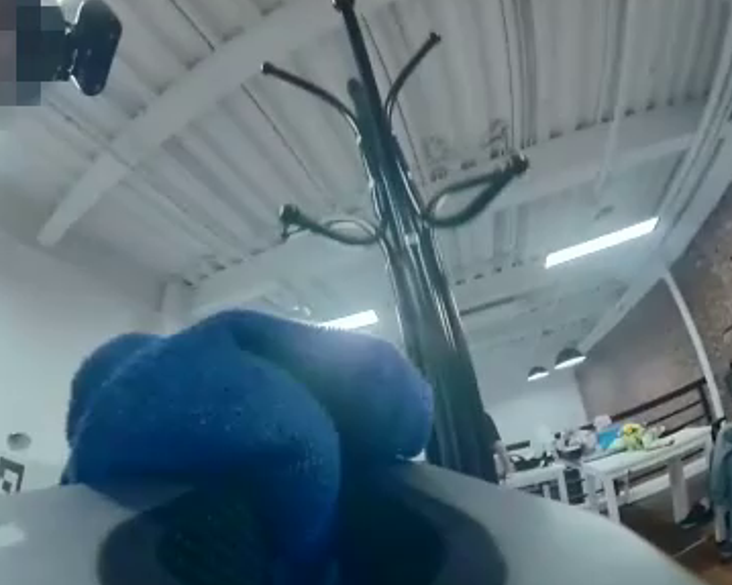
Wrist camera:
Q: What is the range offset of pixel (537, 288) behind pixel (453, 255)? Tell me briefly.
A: 0.59 m, approximately.
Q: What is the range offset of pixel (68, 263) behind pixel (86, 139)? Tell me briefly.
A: 0.45 m, approximately.
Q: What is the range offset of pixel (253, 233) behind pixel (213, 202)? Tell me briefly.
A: 0.41 m, approximately.
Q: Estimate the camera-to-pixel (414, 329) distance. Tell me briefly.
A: 0.28 m, roughly.
